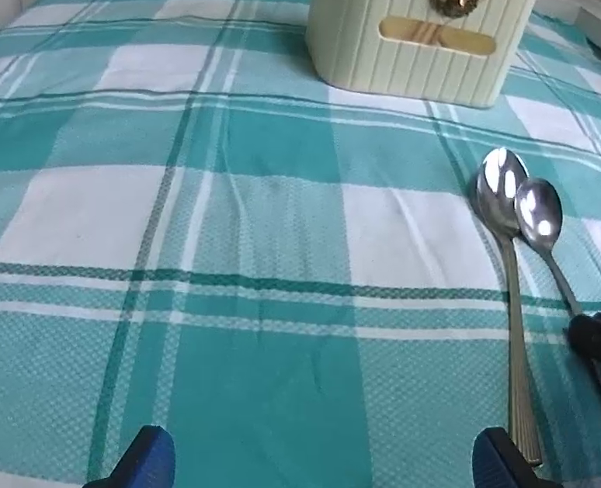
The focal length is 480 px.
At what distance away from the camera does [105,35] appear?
15.47 inches

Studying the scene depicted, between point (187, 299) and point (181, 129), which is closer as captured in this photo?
point (187, 299)

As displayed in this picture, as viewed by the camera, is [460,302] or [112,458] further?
[460,302]

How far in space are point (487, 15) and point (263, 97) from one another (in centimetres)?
17.6

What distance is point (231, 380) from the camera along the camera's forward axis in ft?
0.55

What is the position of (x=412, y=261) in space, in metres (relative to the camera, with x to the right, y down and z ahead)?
(0.054, 0.008, 0.226)

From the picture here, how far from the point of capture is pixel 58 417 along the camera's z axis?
147 millimetres

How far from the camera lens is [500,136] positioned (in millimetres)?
341

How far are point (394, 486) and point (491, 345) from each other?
0.08 meters

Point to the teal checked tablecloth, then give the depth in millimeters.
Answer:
[168, 228], 221 millimeters

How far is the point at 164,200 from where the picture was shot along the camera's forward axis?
235mm

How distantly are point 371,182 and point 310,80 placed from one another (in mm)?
129

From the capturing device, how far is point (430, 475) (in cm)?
14.9

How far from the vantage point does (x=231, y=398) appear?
0.16 m

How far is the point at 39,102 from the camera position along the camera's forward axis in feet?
0.98

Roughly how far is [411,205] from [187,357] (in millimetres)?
148

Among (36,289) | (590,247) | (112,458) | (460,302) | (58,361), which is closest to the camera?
(112,458)

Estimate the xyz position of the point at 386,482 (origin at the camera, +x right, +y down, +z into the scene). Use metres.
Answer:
(0.029, 0.080, 0.146)
